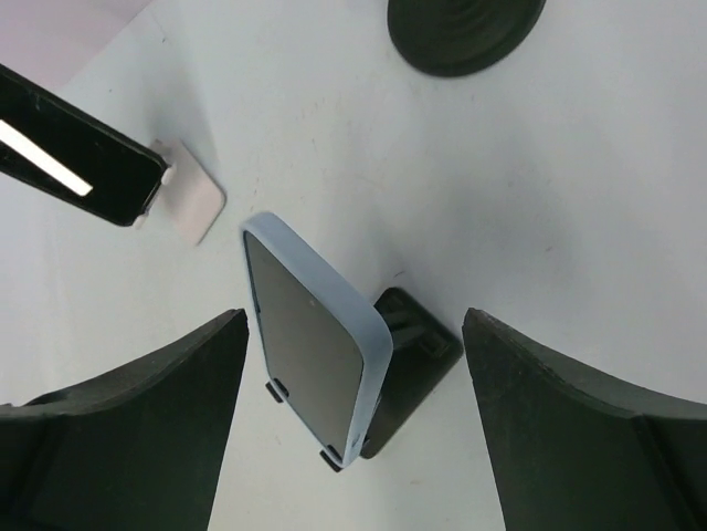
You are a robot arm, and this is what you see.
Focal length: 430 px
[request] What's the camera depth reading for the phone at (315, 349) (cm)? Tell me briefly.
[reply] The phone at (315, 349) is at a depth of 17 centimeters.
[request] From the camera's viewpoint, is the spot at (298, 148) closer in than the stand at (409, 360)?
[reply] No
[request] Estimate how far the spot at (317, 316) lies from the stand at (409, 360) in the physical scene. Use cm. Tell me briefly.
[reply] The distance of the stand at (409, 360) from the spot at (317, 316) is about 17 centimeters.
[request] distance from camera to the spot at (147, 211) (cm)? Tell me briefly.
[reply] The spot at (147, 211) is at a depth of 39 centimeters.
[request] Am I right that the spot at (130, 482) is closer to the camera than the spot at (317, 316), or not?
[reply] Yes
